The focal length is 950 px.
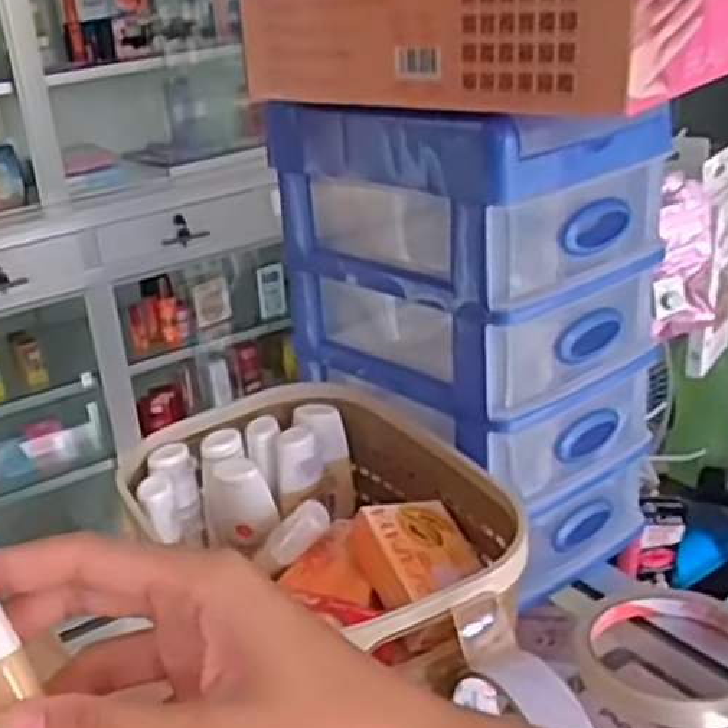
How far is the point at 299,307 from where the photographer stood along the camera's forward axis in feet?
1.946

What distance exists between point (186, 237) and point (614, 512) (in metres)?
1.370

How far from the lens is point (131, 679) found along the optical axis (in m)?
0.273

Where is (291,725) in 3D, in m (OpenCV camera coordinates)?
(-0.018, 0.090, 0.230)

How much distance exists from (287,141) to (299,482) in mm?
189

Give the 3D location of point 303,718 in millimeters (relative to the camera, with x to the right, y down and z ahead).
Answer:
(-15, 88, 231)

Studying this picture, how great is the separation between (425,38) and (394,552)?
238mm

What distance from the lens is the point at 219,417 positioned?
568 millimetres

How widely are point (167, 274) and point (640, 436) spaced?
4.592 ft

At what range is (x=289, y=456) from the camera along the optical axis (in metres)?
0.530

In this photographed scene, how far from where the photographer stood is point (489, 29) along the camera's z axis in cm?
40.9

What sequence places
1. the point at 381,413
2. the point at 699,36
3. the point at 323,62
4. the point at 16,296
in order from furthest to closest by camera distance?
1. the point at 16,296
2. the point at 381,413
3. the point at 323,62
4. the point at 699,36

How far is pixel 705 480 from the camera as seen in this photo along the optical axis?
1079 millimetres

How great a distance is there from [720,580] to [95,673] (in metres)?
0.780

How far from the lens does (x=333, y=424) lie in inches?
21.96

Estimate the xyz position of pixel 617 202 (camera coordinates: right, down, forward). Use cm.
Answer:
(12.2, -7.8, 48.8)

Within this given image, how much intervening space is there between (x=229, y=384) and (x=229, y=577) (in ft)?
5.905

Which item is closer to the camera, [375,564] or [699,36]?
[699,36]

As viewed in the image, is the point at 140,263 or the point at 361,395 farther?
the point at 140,263

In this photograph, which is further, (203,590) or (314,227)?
(314,227)

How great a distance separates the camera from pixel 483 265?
1.513 ft

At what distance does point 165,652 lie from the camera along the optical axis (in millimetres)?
271

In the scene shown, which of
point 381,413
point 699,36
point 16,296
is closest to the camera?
point 699,36
